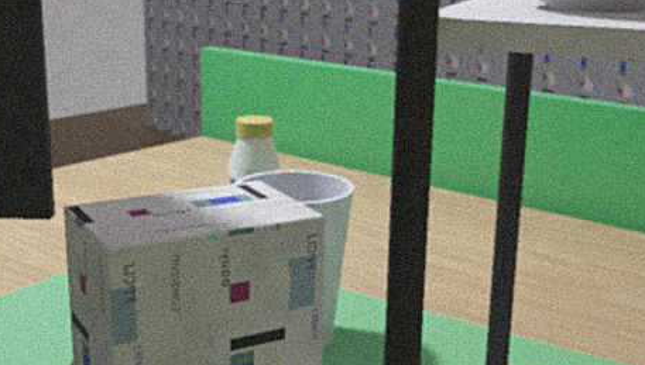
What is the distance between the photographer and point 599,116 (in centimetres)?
91.2

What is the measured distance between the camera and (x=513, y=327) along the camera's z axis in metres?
0.680

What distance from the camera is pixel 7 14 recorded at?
48.0 centimetres

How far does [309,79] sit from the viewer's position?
1.133 meters

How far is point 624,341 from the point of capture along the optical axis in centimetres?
66.0

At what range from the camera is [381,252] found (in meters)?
0.829

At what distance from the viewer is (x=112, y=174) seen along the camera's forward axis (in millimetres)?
1065

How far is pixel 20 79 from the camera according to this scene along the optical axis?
0.489 m

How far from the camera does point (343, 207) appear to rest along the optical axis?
608 mm
